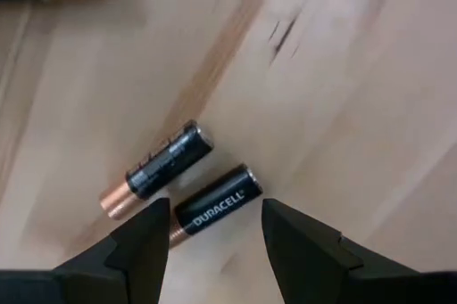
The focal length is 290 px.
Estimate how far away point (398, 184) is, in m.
0.11
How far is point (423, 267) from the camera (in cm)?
12.5
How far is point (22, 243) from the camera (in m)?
0.14
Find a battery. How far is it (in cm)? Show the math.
Pixel: (183, 150)
Endpoints: (144, 158), (164, 185)
Apparent size = sqrt((164 - 144)**2 + (185 - 158)**2) = 34 px
True size ~ 1.3 cm
Distance from the camera = focal length * true size / apparent size = 290 * 1.3 / 34 = 11.1 cm
